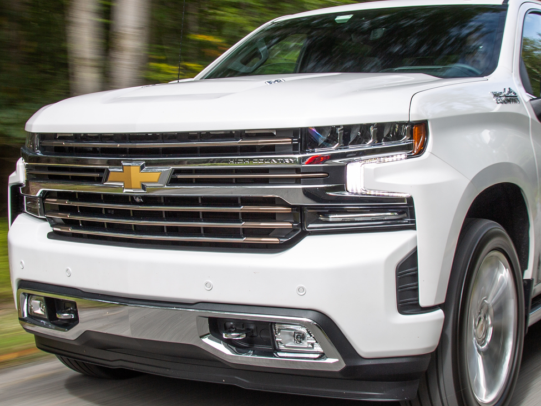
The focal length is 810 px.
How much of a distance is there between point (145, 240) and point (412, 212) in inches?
38.8

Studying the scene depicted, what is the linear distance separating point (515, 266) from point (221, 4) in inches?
228

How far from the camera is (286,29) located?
4688 mm

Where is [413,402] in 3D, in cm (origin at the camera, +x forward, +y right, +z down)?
(300, 53, 75)

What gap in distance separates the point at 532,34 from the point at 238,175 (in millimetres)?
2183

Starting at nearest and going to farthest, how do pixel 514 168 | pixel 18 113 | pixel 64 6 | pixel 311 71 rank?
pixel 514 168 < pixel 311 71 < pixel 18 113 < pixel 64 6

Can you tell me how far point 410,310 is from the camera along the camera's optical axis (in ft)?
8.85

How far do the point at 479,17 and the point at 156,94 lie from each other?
175cm

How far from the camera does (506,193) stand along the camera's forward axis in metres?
3.52

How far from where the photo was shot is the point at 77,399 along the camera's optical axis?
11.9ft

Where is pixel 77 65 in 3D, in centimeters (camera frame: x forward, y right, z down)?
(622, -147, -104)

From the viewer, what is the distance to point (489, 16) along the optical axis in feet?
13.1

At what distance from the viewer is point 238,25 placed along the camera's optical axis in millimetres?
8181

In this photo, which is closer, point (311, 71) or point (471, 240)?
point (471, 240)

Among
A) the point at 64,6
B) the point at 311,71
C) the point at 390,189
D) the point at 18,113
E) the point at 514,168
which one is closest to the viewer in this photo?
the point at 390,189

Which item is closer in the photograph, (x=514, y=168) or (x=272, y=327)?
(x=272, y=327)

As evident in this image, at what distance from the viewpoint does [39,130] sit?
3357mm

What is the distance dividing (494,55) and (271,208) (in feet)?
5.32

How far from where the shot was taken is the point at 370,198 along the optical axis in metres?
2.66

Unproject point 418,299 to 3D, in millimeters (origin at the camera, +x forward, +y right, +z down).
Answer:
(2708, 499, 327)

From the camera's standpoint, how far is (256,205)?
9.03 ft

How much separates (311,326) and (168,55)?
588 centimetres
